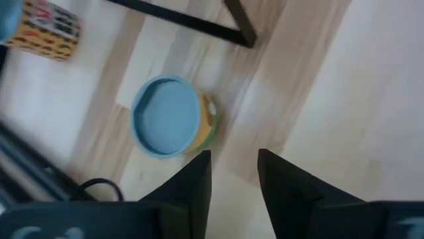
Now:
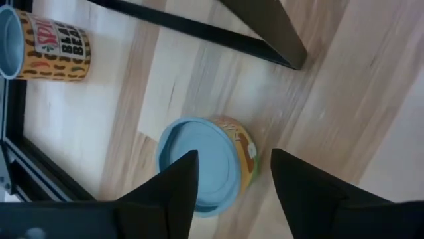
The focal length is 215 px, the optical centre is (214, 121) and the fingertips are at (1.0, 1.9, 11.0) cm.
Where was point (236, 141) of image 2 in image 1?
[201, 97]
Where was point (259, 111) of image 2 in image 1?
[220, 81]
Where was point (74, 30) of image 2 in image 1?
[68, 13]
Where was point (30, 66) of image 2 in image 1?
[22, 33]
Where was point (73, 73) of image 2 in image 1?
[60, 50]
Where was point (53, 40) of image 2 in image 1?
[48, 16]
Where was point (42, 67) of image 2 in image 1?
[33, 37]
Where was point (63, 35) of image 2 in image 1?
[58, 14]
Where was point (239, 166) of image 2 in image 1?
[199, 113]
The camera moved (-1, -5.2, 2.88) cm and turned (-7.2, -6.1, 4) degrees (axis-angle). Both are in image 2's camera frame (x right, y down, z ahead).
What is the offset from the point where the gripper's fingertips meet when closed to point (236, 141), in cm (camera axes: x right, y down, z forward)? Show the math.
Same point in image 1: (201, 97)
Lens distortion: small
Corrected for the turn = (201, 97) rotated by (7.2, 6.1, -4) degrees = (221, 69)
Shift in y = 69 − 141 = -72 px
Pixels from centre = 69 − 121 = -52 px
Depth = (focal length × move down − pixels from centre × move ahead) / shift = (215 × (-5.2) − (-52) × 2.88) / (-72) = (-1118 − (-149.76)) / (-72) = -968.24 / (-72) = 13.4 cm
Right of the camera = (x − centre x) × depth / focal length = (236 − 214) × 13.4 / 215 = 1.4 cm
Down from the camera = (y − centre y) × depth / focal length = (141 − 121) × 13.4 / 215 = 1.2 cm
Offset = (right, down, depth) − fingertips = (1.4, 1.2, 13.4) − (1.0, 1.9, 11.0) = (0.4, -0.7, 2.4) cm
Would the fingertips close on that exact spot? no
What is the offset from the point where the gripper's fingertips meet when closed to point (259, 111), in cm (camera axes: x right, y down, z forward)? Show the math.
Same point in image 1: (220, 81)
Lens distortion: small
Corrected for the turn = (220, 81) rotated by (7.2, 6.1, -4) degrees = (240, 51)
Shift in y = 51 − 111 = -60 px
Pixels from centre = 51 − 121 = -70 px
Depth = (focal length × move down − pixels from centre × move ahead) / shift = (215 × (-5.2) − (-70) × 2.88) / (-60) = (-1118 − (-201.6)) / (-60) = -916.4 / (-60) = 15.3 cm
Right of the camera = (x − centre x) × depth / focal length = (259 − 214) × 15.3 / 215 = 3.2 cm
Down from the camera = (y − centre y) × depth / focal length = (111 − 121) × 15.3 / 215 = -0.7 cm
Offset = (right, down, depth) − fingertips = (3.2, -0.7, 15.3) − (1.0, 1.9, 11.0) = (2.2, -2.6, 4.3) cm
Would the fingertips close on that exact spot? no
